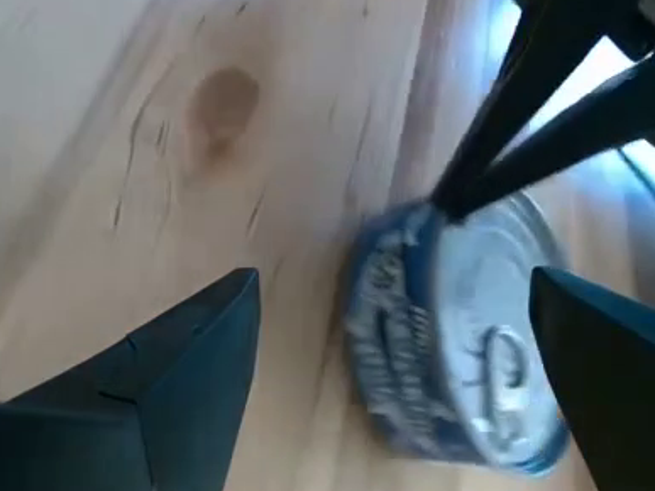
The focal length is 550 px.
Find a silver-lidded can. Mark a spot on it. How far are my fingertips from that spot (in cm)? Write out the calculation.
Where the fingertips would meet: pixel (404, 290), depth ≈ 10.9 cm
Silver-lidded can: pixel (447, 364), depth ≈ 13.9 cm
Forward = object depth - fingertip depth = 13.9 - 10.9 = 3.0 cm
Right of the fingertips ≈ 1.4 cm
Down from the fingertips ≈ 2.4 cm
Total distance = √(forward² + right² + down²) = √(3.0² + 1.4² + 2.4²) = 4.1 cm
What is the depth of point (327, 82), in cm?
18.7
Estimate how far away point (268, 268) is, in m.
0.15
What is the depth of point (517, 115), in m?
0.14
